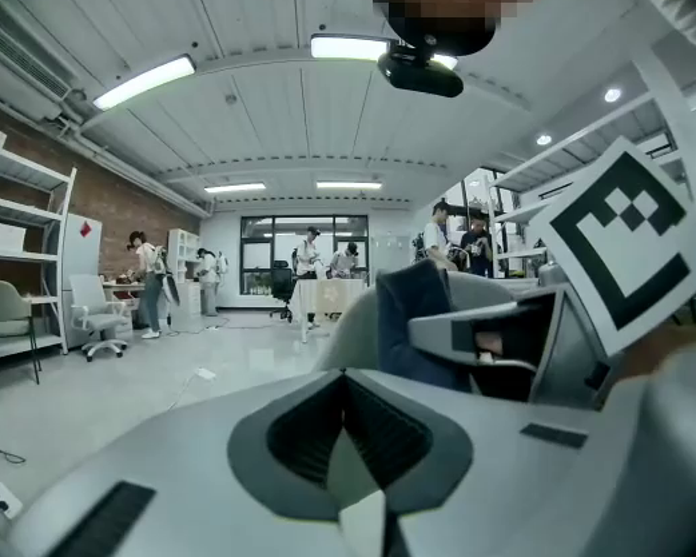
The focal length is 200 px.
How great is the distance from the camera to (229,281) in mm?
4564

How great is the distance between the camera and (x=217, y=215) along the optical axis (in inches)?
175.67

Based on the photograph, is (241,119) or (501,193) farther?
(501,193)

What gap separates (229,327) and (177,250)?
2.249m

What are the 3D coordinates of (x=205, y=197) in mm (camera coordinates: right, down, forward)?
(-3494, -1983, 4046)

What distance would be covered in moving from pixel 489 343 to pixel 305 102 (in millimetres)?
2877

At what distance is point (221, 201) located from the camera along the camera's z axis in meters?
4.393

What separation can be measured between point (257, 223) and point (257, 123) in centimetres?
280.3

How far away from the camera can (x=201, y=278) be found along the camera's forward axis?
388.0cm

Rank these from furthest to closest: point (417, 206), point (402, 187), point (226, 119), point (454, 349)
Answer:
point (417, 206)
point (402, 187)
point (226, 119)
point (454, 349)

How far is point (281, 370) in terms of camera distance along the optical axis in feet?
5.580

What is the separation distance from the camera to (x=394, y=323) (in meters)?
0.176

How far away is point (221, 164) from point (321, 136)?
193.1 centimetres

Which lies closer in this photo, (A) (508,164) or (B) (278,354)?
(B) (278,354)

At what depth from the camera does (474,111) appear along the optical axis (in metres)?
1.903

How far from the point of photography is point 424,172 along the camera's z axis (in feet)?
11.384

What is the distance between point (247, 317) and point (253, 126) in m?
3.535

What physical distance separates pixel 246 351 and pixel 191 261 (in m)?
3.533

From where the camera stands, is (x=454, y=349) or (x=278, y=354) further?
(x=278, y=354)

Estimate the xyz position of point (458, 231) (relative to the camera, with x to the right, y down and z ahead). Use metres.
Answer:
(3.491, -1.440, 5.811)

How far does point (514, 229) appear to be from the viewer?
19.411 feet

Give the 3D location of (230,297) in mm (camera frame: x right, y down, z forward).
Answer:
(-2937, 492, 4585)

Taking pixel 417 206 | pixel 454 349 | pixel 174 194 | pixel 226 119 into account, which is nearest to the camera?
pixel 454 349
